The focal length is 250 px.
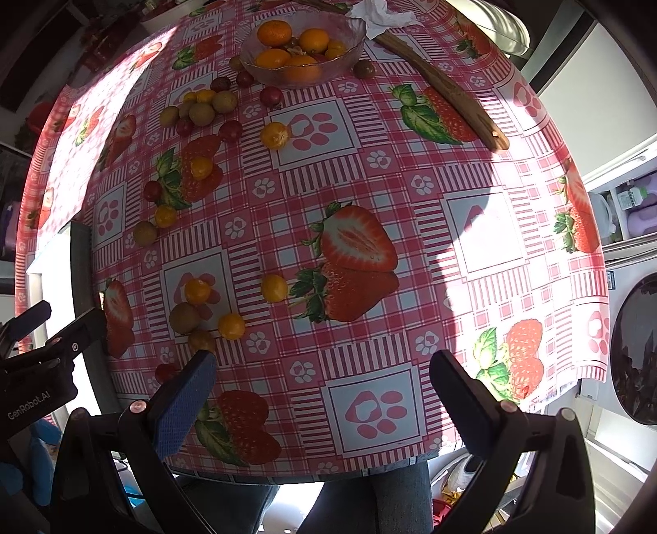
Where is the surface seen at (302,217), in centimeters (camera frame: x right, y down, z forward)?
(-1.5, -4.8, 19.1)

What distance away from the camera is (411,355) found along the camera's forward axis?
0.177m

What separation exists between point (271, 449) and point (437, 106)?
352mm

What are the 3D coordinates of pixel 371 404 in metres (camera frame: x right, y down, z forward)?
(0.038, 0.096, 0.177)

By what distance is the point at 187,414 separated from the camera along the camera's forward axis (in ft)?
0.242

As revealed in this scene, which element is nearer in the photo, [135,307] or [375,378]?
[375,378]

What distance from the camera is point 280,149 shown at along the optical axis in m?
0.196

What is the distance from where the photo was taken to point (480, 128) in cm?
17.2

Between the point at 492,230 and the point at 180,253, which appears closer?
the point at 492,230

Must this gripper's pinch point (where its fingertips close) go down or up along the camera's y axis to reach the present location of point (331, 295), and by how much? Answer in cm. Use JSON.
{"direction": "up", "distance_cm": 2.5}

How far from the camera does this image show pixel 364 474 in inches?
6.68

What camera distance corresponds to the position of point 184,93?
0.706 ft

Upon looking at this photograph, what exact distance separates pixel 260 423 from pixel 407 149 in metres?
0.263

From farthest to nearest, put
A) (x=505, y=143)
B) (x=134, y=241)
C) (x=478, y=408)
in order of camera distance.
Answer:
(x=134, y=241) → (x=505, y=143) → (x=478, y=408)

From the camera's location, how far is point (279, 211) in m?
0.192

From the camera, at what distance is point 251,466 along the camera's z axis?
0.581 feet

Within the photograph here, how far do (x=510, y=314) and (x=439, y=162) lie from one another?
0.142m

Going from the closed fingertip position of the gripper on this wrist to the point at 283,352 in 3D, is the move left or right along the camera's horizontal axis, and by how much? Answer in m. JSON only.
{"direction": "left", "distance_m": 0.030}

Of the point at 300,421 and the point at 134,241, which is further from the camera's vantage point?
the point at 134,241

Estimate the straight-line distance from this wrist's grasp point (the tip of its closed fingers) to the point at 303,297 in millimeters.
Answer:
64

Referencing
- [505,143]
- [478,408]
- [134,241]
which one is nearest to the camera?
[478,408]

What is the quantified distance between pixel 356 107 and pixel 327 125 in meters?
0.036

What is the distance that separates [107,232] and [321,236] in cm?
25.1

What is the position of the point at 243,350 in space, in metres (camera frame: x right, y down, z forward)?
(-0.062, 0.055, 0.189)

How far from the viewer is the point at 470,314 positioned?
0.174m

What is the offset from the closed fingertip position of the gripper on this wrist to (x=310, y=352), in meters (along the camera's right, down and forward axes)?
(-0.010, 0.017, 0.055)

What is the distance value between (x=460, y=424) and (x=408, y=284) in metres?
0.120
